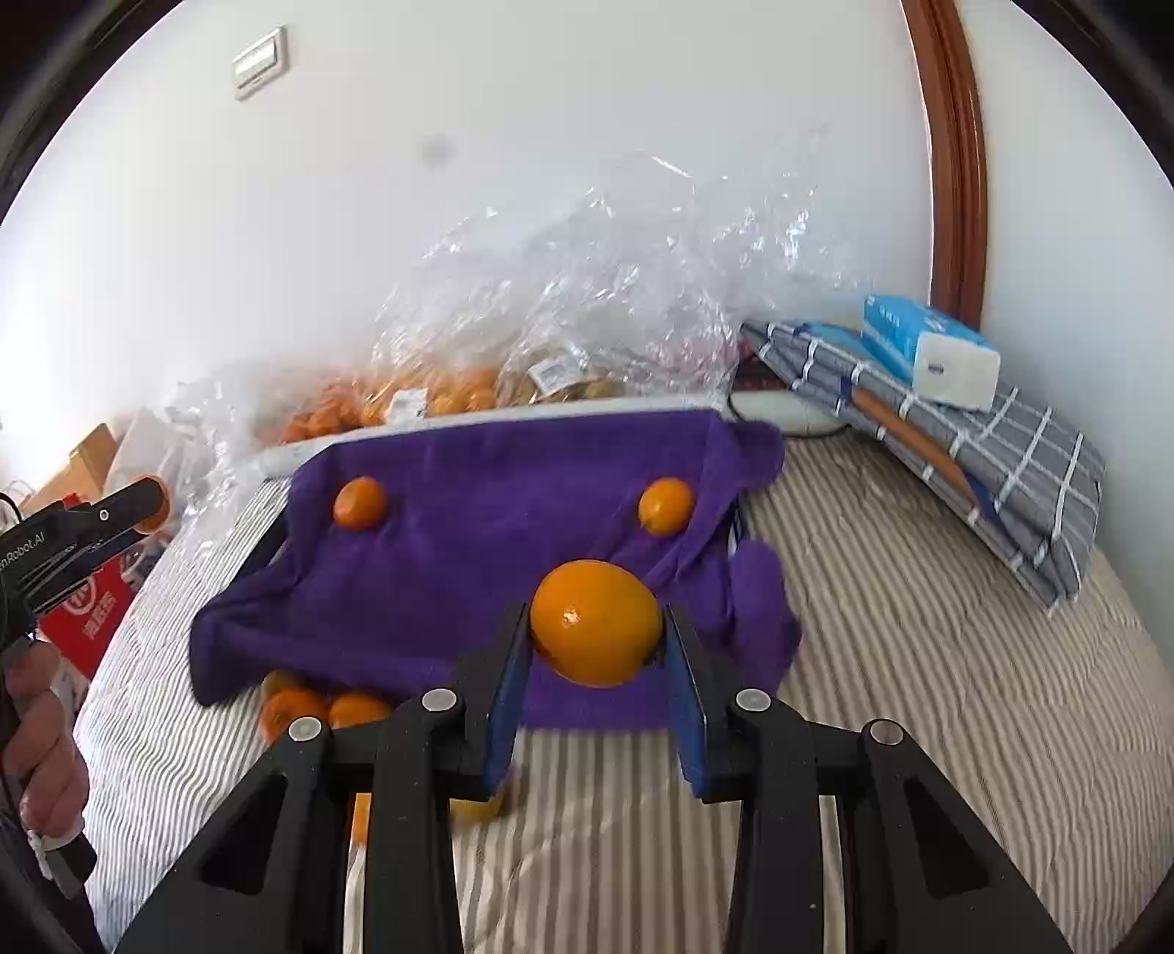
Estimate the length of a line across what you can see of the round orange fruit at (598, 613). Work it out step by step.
Actual size ≈ 3.1 cm
Edges: (559, 673), (627, 571)
Apparent size = sqrt((627 - 559)^2 + (673 - 571)^2) = 123 px
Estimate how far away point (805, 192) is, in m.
0.365
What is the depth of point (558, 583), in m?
0.110
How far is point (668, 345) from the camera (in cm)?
33.2
